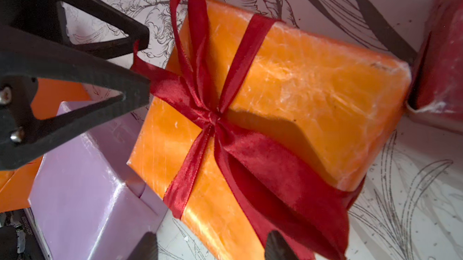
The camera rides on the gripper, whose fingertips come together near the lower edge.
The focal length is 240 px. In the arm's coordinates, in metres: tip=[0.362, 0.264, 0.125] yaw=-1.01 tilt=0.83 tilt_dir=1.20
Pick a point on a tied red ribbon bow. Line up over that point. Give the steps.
Tied red ribbon bow: pixel (216, 117)
Where the gripper would land: (249, 223)
Gap right in the image: about -0.015 m
Gap up in the image: about 0.054 m
Image right, in the arm's axes = (cos(yaw), sin(yaw)) = (cos(-1.01), sin(-1.01)) = (0.532, -0.847)
Image up, in the arm's axes = (-sin(yaw), cos(yaw)) = (0.847, 0.532)
Move = gap right * image right + gap up * image up = -0.015 * (0.532, -0.847) + 0.054 * (0.847, 0.532) = (0.038, 0.041) m
Goal = tip + move = (0.362, 0.264) + (0.038, 0.041) = (0.400, 0.305) m
Length of the move = sqrt(0.038^2 + 0.041^2) = 0.056 m
Lined up already (within 0.02 m)? 0.056 >= 0.02, so no
